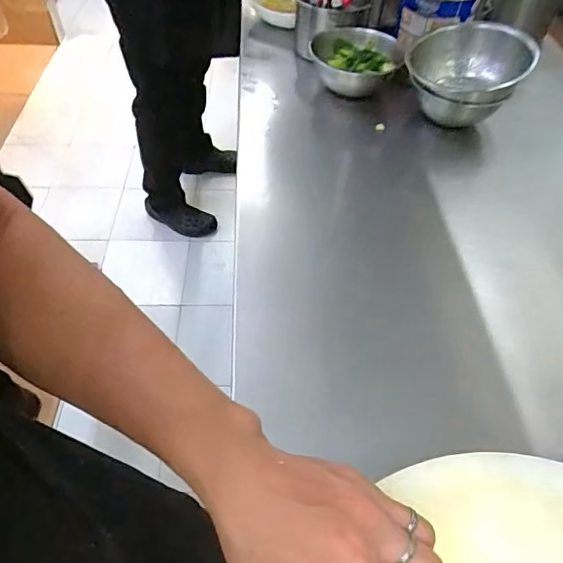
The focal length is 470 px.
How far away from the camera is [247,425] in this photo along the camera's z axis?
29.5 cm

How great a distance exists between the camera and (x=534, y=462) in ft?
1.130

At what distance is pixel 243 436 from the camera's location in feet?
0.938

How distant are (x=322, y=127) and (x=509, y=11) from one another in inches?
21.39

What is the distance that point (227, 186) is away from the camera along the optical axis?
2.047 meters

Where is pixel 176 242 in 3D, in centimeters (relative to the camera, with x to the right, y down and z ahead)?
(-40.7, -15.3, 183.3)

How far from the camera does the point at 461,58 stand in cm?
85.1

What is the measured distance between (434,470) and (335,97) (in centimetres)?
71.2

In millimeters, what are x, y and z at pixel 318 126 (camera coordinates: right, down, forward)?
(71, -299, 907)

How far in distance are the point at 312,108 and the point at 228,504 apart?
78.0cm

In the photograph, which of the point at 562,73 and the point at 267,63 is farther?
the point at 562,73

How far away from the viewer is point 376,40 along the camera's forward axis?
883 millimetres

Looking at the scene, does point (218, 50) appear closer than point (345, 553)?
No

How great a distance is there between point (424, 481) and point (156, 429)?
19.6cm

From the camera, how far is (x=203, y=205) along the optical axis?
1.925 meters

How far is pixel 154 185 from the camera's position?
6.199 ft

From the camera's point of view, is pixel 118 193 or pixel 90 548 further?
pixel 118 193

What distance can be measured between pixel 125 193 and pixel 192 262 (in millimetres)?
434

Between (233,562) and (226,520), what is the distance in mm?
20

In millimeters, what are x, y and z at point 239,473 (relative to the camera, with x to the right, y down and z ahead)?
(-24, 109, 267)

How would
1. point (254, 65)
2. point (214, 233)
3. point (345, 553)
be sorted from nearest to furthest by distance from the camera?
point (345, 553)
point (254, 65)
point (214, 233)

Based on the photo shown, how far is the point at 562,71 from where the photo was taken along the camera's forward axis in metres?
1.201

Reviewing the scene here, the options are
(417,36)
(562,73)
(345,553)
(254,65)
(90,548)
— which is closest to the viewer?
(345,553)
